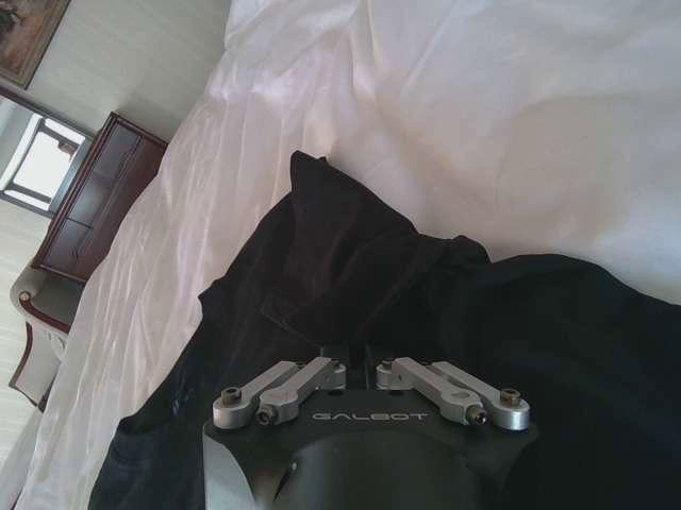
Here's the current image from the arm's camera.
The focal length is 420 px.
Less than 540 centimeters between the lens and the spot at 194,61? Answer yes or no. yes
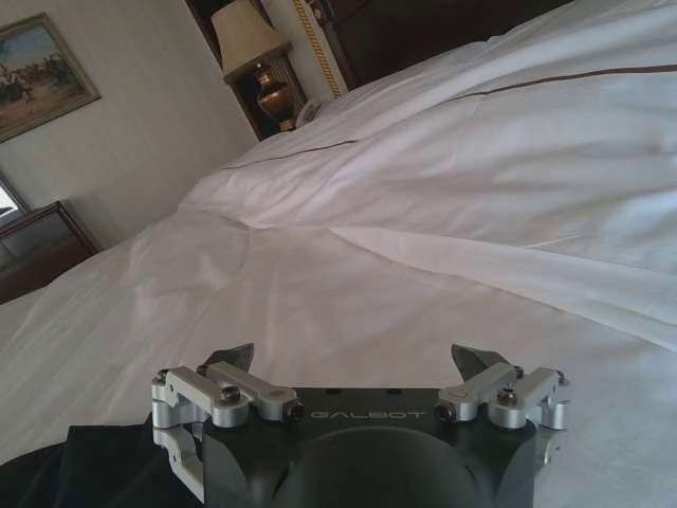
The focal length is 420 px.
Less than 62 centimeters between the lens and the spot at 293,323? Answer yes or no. yes
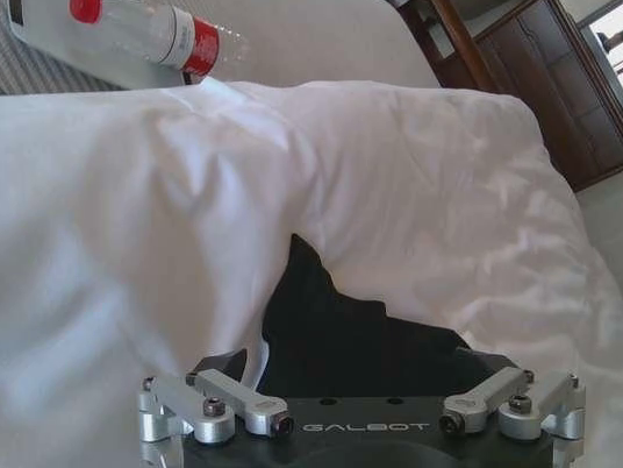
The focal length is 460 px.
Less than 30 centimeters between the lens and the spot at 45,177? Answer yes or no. yes
